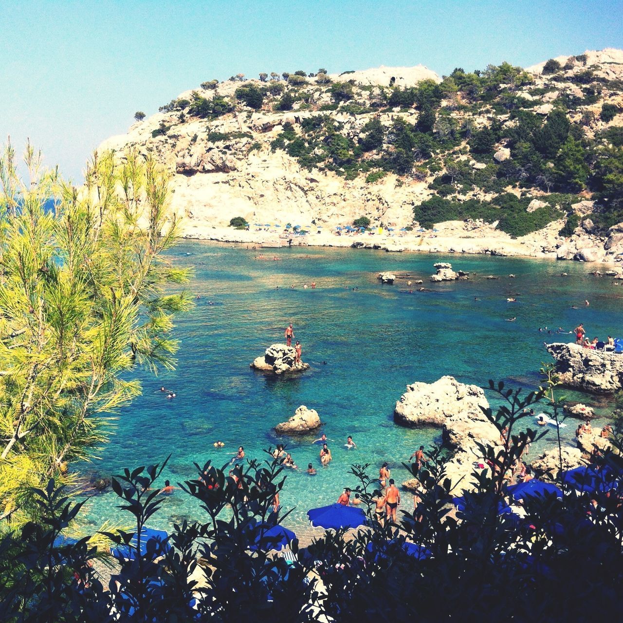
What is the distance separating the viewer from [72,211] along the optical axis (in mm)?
10102

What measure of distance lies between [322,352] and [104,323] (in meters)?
28.7

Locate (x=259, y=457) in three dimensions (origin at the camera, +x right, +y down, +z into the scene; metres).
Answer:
(-2.28, 6.35, 22.56)

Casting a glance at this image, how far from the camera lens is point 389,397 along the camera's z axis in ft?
97.2

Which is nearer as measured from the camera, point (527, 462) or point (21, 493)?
point (21, 493)

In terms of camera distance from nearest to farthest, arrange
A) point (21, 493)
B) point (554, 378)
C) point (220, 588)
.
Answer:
point (220, 588), point (21, 493), point (554, 378)

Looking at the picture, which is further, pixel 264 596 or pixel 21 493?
pixel 21 493

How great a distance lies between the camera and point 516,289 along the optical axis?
2406 inches

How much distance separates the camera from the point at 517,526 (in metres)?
5.70

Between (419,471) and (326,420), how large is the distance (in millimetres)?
20509

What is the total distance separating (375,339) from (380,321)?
19.5 feet

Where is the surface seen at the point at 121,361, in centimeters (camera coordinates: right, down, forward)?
(-359, 94, 977)

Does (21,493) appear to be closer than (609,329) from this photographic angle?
Yes

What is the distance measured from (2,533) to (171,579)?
620 centimetres

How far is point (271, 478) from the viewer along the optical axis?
5363mm

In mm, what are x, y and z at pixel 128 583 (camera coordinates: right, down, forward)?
(-1600, 2371, 4512)

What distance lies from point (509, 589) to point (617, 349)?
36208 millimetres

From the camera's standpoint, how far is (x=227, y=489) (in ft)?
16.2

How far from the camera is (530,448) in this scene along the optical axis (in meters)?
23.7

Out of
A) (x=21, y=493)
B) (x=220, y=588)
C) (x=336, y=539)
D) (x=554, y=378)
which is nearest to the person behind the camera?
(x=220, y=588)

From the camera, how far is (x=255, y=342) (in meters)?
39.8

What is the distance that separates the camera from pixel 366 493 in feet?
22.4

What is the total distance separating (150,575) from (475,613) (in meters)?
2.79
